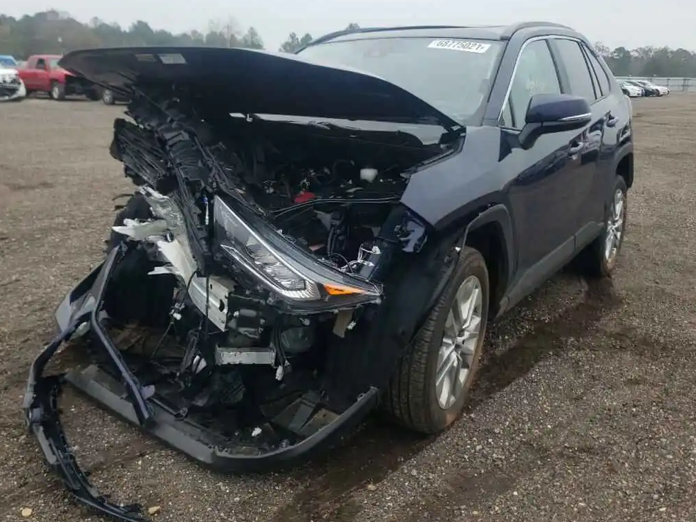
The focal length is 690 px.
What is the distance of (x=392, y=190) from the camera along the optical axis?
2.87m

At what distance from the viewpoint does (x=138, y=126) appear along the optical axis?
3511 mm

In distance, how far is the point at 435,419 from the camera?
3.05 metres

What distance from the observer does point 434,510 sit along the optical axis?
8.89 feet

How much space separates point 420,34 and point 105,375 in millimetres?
2714

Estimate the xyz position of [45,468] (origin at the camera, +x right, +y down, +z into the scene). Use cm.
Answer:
(-126, 87, 286)

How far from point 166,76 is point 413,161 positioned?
1211mm

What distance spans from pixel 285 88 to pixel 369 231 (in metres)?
0.76

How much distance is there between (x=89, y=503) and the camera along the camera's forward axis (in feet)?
8.41

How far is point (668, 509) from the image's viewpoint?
2.73m

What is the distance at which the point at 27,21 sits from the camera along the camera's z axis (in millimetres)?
52661

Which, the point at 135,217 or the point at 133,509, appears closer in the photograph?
the point at 133,509

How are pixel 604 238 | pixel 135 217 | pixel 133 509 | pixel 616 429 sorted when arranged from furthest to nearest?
pixel 604 238, pixel 135 217, pixel 616 429, pixel 133 509

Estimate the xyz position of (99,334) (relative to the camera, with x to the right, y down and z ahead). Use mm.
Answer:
(-1089, 324, 2995)

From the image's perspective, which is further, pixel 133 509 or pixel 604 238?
pixel 604 238

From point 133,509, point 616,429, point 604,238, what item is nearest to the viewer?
point 133,509

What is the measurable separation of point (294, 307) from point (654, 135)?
1765cm

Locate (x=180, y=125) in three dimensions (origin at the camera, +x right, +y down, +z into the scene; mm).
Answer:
(-794, -643, 3227)

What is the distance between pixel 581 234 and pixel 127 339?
9.72 ft

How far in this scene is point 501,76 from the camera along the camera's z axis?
3.70 meters

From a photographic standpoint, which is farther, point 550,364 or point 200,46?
point 550,364

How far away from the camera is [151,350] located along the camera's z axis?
3339 millimetres

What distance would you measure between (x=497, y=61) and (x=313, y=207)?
154cm
